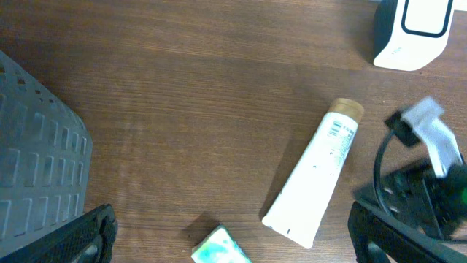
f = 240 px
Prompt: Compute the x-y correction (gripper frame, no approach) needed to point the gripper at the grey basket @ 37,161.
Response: It's 0.169 m to the left and 0.039 m down.

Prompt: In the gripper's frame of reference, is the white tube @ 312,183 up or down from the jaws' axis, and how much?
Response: In the gripper's frame, the vertical correction needed to align with the white tube @ 312,183 is 0.136 m down.

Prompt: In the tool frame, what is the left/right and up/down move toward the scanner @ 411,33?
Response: The alignment correction needed for the scanner @ 411,33 in the tool frame is 0.268 m to the right and 0.050 m up.

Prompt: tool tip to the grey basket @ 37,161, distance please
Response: I estimate 0.199 m.

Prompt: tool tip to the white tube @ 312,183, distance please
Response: I estimate 0.259 m.

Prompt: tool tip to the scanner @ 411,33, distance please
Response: I estimate 0.417 m.

